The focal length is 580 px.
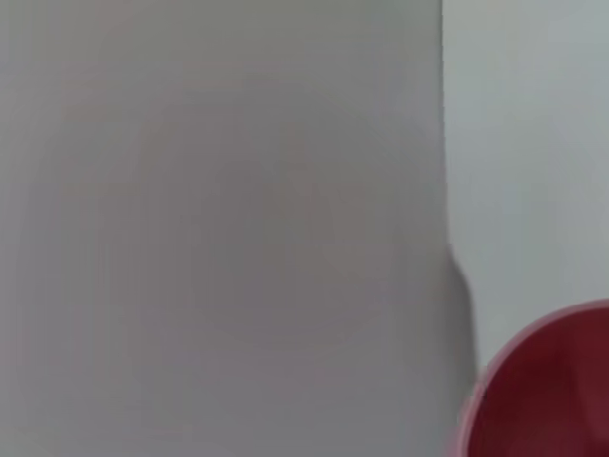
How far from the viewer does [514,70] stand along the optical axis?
0.462 metres

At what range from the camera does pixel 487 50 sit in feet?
1.623

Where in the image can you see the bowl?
[537,395]

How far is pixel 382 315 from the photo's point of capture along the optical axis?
0.481 m

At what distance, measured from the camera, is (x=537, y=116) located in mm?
424

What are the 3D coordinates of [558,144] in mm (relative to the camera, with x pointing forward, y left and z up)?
(402, -178, 60)

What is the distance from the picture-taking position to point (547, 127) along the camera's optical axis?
0.412 metres

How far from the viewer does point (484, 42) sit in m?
0.501

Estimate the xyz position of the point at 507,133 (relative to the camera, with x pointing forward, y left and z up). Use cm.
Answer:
(44.7, -16.0, 7.5)

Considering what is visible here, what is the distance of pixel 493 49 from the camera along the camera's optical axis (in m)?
0.489

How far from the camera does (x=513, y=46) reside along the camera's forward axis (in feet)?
1.540
